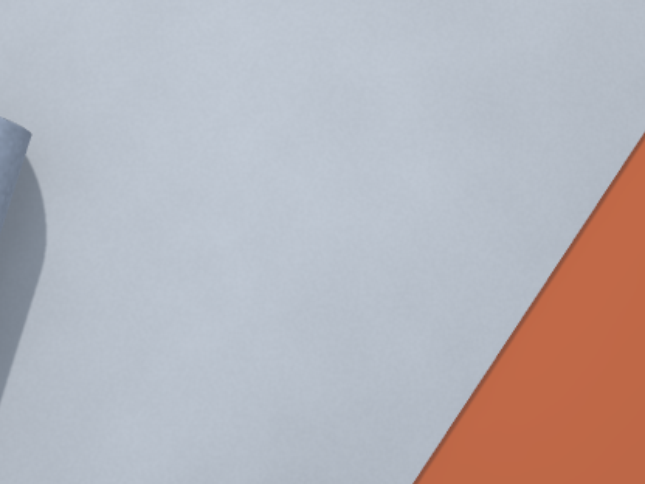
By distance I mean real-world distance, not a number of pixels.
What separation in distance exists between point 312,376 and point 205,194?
3.9 cm

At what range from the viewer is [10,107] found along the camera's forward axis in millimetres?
115

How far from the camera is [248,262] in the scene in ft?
0.394

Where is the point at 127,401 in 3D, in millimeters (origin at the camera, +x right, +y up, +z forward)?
(-35, -29, 116)

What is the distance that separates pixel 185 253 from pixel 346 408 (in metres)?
0.041

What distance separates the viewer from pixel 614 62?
5.19 inches

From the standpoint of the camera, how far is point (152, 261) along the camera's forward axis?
0.118m

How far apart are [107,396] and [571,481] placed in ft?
0.288

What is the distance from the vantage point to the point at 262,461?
0.390ft

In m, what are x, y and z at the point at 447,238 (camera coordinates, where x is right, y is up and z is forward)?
(0.023, 0.001, 0.126)

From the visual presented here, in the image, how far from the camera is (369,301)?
0.403 feet

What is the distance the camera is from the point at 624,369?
13.0 centimetres

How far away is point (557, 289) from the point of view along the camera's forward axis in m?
0.129

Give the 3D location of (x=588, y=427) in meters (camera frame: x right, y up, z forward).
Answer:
(0.050, -0.035, 0.129)

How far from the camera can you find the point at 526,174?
0.128m
